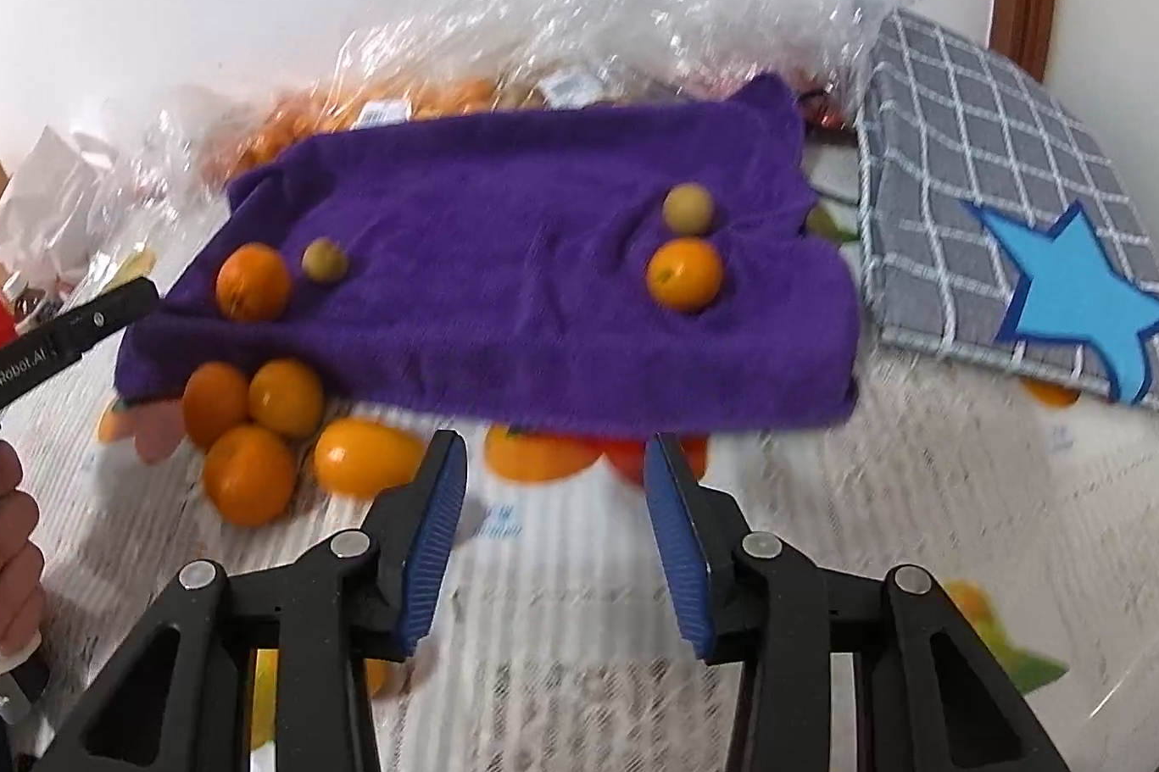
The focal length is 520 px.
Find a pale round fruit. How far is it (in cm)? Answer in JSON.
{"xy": [688, 208], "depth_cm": 25.8}
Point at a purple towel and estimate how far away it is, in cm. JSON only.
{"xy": [527, 263], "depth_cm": 26.0}
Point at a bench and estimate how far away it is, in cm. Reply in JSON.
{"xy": [926, 500], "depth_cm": 15.0}
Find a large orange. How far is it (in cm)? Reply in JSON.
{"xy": [253, 281], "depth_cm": 24.0}
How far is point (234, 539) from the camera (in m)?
0.174
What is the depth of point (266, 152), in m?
0.413
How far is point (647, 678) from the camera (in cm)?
12.8
